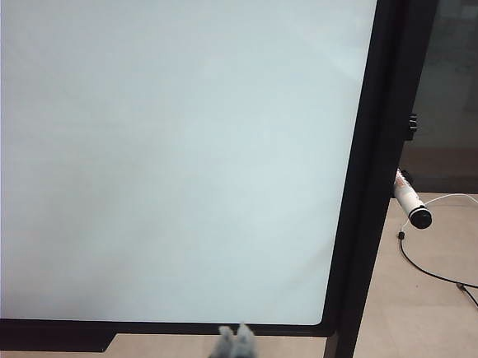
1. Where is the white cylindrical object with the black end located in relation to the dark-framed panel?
The white cylindrical object is to the right of the dark-framed panel, next to its frame.
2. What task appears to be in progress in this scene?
The gripper appears to be positioned in front of a pale, dark-framed panel, but the specific task is not clear.
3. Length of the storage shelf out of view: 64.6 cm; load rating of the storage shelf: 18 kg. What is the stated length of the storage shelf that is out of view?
The stated length of the storage shelf is 64.6 cm.
4. How far to the left or right of where the gripper is pointing is the spot at [410, 201]?
Right: 11.3 centimeters
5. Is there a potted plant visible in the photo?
No, there is not.
